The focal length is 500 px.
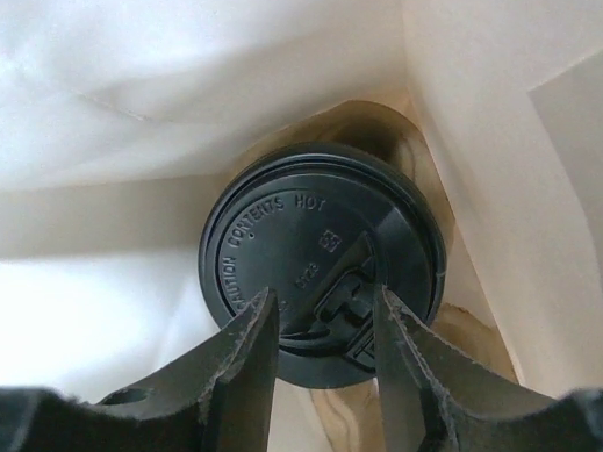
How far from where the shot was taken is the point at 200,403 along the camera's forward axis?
0.069 meters

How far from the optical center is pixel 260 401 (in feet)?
0.360

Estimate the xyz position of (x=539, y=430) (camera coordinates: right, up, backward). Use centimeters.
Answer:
(1.9, -1.7, -3.9)

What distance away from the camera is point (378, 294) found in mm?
141

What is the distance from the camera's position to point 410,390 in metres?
0.081

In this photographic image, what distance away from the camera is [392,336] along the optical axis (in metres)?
0.107

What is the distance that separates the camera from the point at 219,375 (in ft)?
0.277

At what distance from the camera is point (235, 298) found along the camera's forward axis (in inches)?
6.97

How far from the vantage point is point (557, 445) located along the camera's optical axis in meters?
0.036

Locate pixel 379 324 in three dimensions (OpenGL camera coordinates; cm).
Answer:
(2.1, -2.6, -13.0)

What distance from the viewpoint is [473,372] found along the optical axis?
0.276ft

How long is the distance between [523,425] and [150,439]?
0.034 meters

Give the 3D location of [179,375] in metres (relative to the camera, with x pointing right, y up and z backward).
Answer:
(-0.021, -0.026, -0.086)
